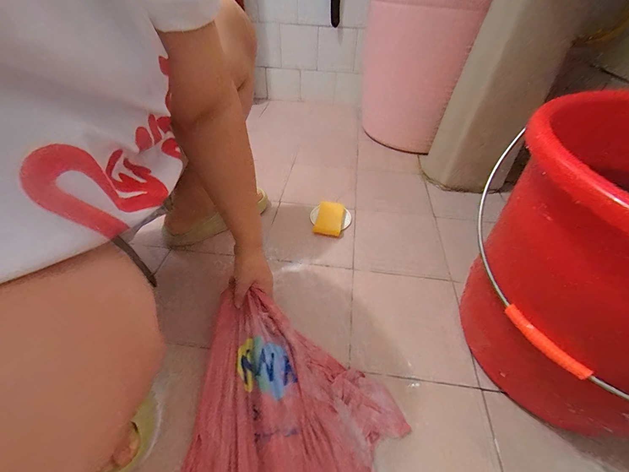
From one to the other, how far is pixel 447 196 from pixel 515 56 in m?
0.322

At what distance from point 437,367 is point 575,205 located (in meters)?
0.316

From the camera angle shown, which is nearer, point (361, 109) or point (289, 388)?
point (289, 388)

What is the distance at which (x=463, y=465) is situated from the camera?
36.6 centimetres

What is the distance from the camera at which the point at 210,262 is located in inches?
22.80

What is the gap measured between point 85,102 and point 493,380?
1.882ft

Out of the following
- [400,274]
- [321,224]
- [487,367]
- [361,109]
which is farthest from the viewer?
[361,109]

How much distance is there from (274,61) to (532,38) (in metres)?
0.821

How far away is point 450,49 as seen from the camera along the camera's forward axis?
69.3cm

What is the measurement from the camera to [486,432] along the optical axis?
0.387 meters

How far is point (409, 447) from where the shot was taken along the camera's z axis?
14.87 inches

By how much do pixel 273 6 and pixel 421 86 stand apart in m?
0.557

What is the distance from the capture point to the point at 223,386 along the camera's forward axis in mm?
398

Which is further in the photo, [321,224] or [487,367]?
[321,224]

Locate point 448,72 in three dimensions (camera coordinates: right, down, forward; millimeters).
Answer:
(349, -425, 718)

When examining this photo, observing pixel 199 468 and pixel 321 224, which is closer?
pixel 199 468

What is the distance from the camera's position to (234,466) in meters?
0.347

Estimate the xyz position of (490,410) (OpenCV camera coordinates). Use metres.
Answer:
(0.258, 0.255, 0.405)

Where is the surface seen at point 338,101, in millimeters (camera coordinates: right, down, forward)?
(95, -525, 1078)

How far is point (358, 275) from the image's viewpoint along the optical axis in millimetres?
571

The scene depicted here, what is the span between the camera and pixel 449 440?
383 mm

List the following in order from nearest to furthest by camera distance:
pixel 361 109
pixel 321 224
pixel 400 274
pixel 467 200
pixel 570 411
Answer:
pixel 570 411 < pixel 400 274 < pixel 321 224 < pixel 467 200 < pixel 361 109

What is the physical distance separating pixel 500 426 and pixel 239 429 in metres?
0.364
